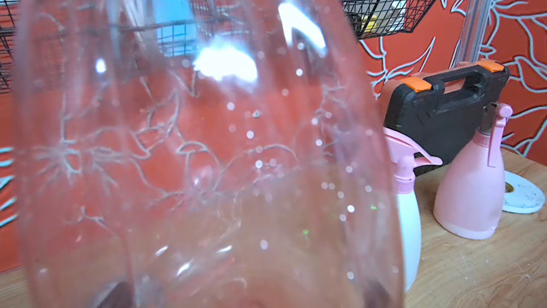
Let me know the depth of the bottle @ 469,198.
Measured from the camera, the bottle @ 469,198 is 43.2cm away.
How long would the bottle @ 469,198 be if I held it up to a ruler?
The span of the bottle @ 469,198 along its longest direction is 18.4cm.
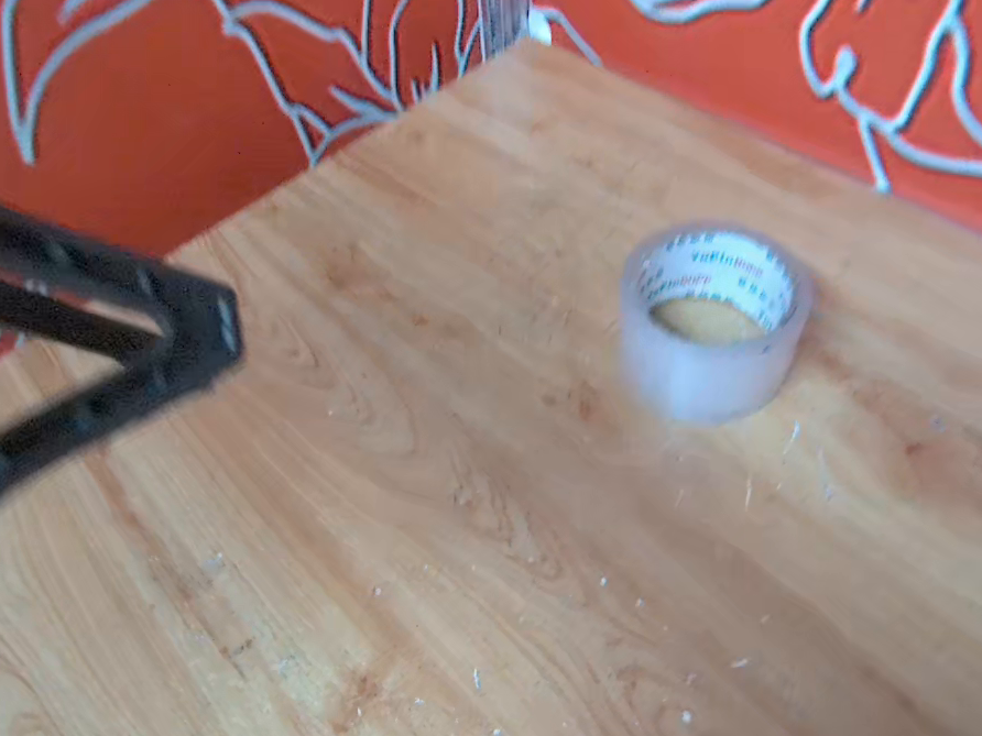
Let me know the depth of the tape roll @ 708,260.
Measured from the camera, the tape roll @ 708,260 is 40.9cm away.
